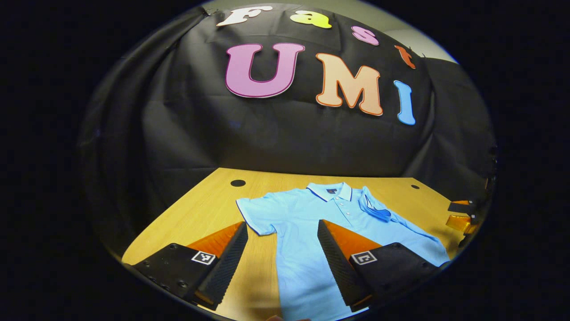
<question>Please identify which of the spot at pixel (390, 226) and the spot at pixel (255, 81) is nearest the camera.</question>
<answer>spot at pixel (390, 226)</answer>
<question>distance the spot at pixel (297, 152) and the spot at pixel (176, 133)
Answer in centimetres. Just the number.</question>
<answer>55</answer>
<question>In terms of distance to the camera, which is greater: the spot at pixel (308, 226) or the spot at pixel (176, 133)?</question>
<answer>spot at pixel (176, 133)</answer>
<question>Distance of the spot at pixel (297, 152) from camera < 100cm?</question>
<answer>Yes.</answer>
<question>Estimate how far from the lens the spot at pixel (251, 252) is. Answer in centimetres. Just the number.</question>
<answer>20</answer>
